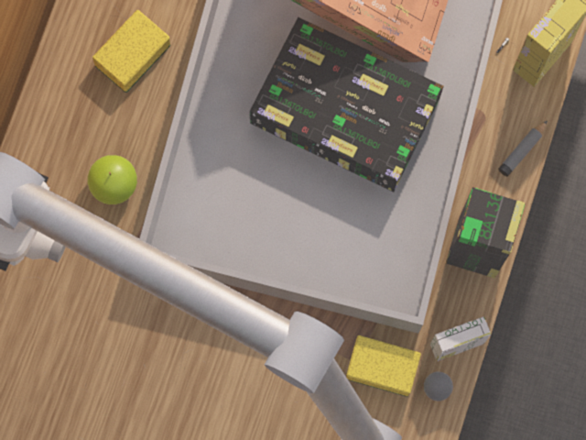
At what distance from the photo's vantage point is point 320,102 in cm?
262.7

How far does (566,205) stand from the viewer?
3348 millimetres

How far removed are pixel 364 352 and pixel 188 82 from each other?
0.44 m

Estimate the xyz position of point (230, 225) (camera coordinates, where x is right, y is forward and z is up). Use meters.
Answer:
(-0.088, 2.657, -0.008)

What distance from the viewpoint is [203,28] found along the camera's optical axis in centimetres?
264.2

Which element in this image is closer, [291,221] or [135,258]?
[135,258]

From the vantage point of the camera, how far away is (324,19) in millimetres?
2722

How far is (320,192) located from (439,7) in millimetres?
309

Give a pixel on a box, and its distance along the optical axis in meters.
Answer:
[345,104], 2.627 meters

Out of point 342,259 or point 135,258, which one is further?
point 342,259

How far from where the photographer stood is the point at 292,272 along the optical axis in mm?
2644

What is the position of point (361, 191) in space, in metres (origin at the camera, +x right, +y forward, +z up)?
(0.096, 2.669, 0.041)

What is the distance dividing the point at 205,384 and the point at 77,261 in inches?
9.79

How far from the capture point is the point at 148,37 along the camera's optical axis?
2.67 m

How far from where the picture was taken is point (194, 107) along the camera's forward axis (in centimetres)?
269.2

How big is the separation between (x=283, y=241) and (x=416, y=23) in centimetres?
35.5

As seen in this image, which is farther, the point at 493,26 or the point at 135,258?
the point at 493,26

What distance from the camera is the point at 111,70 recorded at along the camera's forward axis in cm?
266.4
